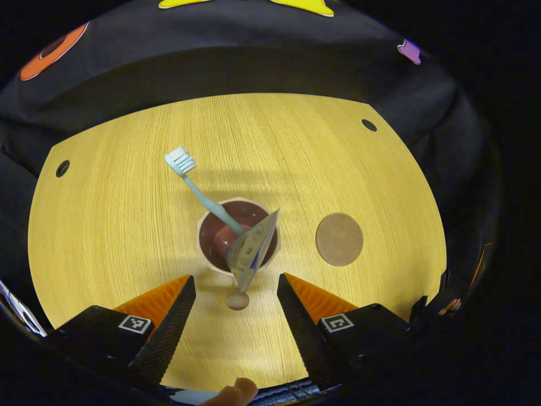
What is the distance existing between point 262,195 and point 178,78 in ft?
1.133

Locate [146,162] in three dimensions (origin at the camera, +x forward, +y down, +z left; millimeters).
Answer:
(279, -93, 235)

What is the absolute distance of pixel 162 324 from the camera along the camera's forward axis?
0.065m

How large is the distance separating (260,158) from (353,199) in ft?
0.687

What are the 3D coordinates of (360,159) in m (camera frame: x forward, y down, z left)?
(0.410, -0.125, -0.235)

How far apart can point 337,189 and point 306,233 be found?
124 mm

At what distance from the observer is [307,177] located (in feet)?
1.092

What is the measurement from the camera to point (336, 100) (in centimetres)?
50.4

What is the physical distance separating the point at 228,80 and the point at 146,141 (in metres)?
0.253

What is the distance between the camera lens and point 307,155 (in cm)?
35.6

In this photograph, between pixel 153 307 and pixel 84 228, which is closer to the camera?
pixel 153 307

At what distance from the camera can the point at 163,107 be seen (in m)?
0.334

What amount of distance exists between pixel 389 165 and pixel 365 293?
0.403 meters

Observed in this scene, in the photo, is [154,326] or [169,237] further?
[169,237]

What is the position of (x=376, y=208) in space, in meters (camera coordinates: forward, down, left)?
(0.359, 0.012, -0.242)

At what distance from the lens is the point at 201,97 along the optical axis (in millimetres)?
361

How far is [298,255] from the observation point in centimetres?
27.3

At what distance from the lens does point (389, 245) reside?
33.4cm

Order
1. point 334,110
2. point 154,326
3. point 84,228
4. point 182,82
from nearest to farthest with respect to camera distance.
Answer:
1. point 154,326
2. point 84,228
3. point 182,82
4. point 334,110

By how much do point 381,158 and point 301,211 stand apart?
360 mm

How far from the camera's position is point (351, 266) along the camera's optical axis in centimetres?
28.6

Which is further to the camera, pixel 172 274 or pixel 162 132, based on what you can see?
pixel 162 132

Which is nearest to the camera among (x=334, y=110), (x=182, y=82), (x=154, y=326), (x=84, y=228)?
(x=154, y=326)
